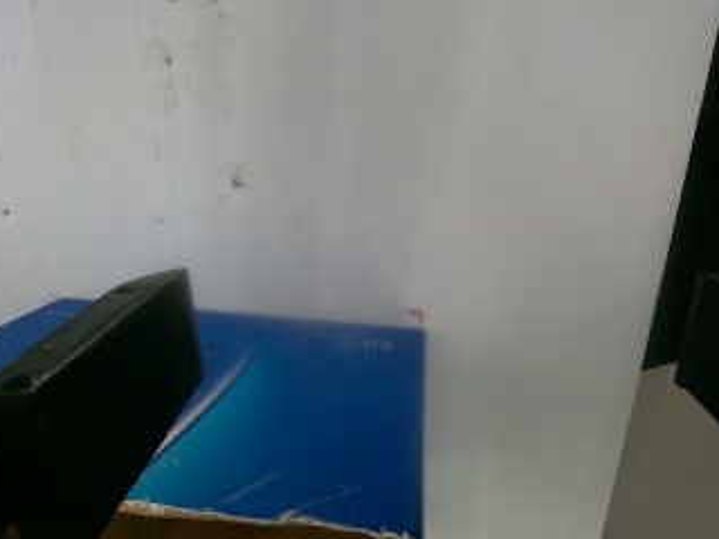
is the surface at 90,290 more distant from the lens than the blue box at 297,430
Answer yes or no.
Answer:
Yes.
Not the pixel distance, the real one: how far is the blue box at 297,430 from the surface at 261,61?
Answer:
19.7 cm.
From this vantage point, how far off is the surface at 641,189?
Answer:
26.9 cm.
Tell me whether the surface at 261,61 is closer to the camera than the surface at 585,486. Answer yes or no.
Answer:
Yes.
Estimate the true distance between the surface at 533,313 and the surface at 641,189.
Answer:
9.5 cm.
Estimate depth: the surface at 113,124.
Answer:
29.5 cm.
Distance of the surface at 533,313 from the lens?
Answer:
30.1 cm.
